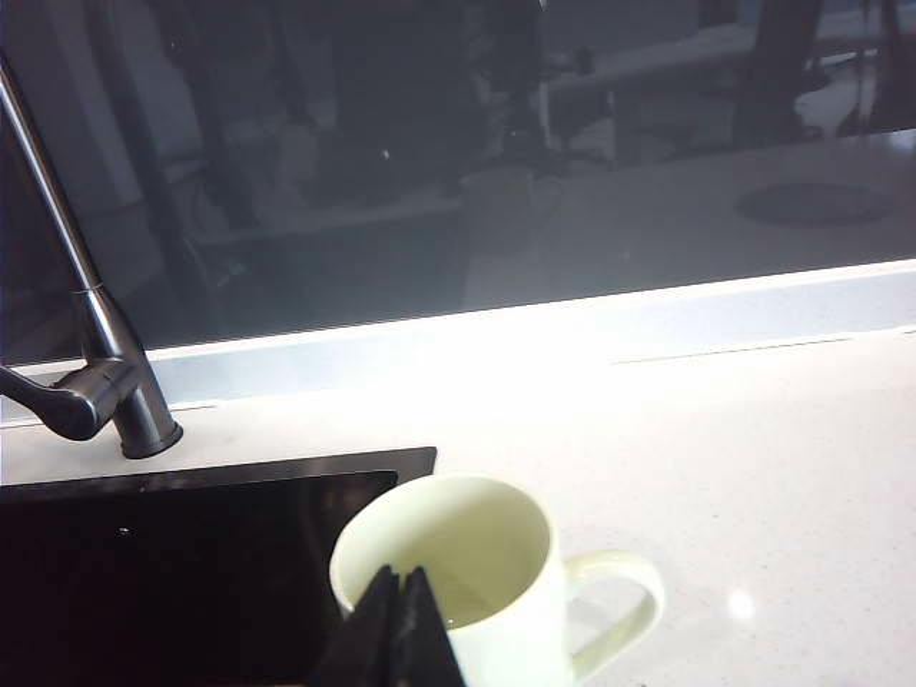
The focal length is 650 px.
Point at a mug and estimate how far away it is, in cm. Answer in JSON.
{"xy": [481, 537], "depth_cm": 29.0}
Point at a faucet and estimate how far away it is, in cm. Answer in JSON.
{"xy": [116, 387], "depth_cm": 49.2}
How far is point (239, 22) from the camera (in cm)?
47.3
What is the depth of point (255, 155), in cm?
51.6
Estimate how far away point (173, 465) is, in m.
0.516
